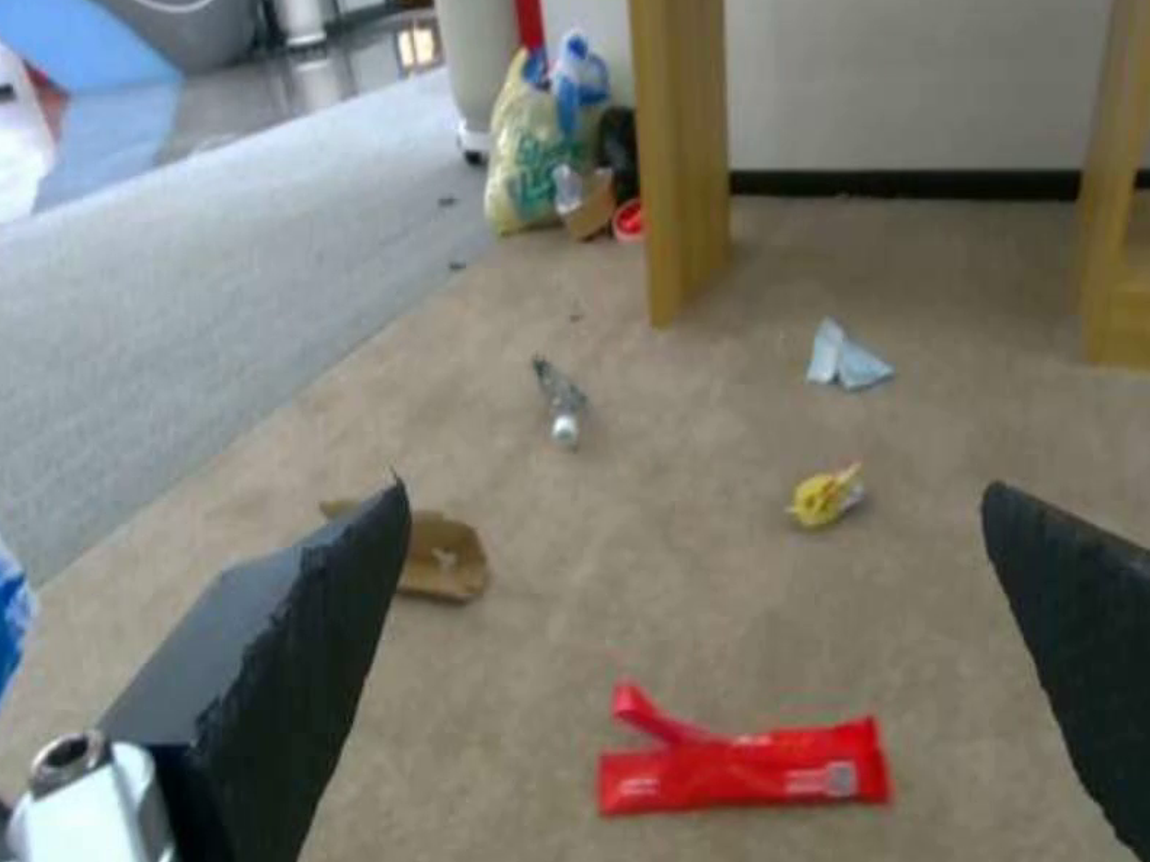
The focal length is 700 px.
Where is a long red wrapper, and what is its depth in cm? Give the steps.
Location: (744, 766)
Edges: (610, 750), (880, 737)
Apparent size = √((880 − 610)² + (750 − 737)²) = 270 px
Real size ≈ 23.0 cm
Distance = focal length × real size / apparent size = 700 × 23.0 / 270 = 59.6 cm
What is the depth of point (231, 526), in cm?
96.4
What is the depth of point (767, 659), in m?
0.680
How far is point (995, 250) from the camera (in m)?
1.310
